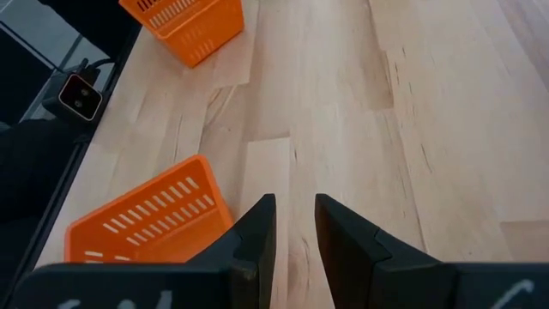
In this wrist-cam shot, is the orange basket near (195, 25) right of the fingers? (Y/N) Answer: N
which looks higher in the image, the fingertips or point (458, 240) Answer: the fingertips
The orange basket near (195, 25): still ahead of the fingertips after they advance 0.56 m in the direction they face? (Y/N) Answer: N
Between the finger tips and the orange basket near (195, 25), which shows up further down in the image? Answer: the finger tips
